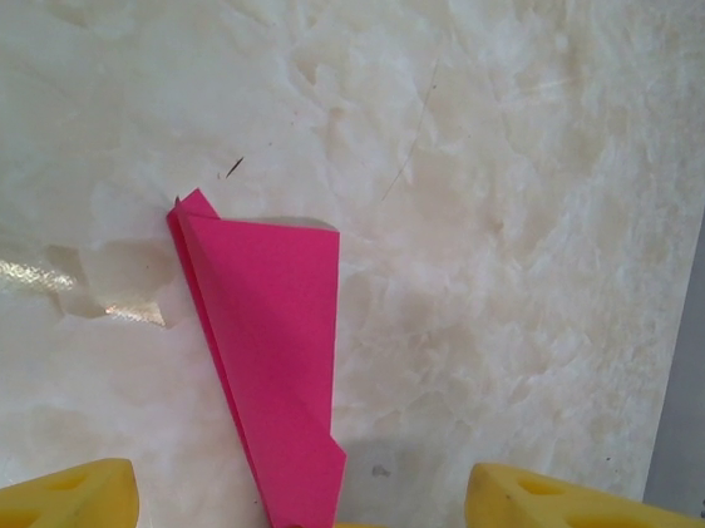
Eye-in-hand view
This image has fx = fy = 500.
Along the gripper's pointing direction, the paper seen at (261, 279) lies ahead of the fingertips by 104 mm.
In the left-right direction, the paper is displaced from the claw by 16 mm left.
